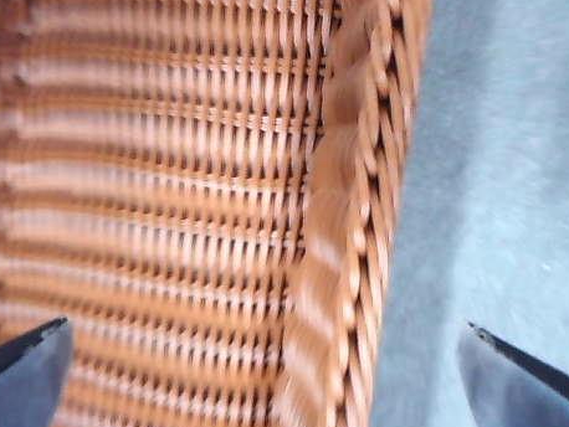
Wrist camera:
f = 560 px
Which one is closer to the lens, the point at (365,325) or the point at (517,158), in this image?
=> The point at (365,325)
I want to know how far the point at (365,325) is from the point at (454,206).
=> 2.9 inches
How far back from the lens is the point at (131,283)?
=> 8.9 inches
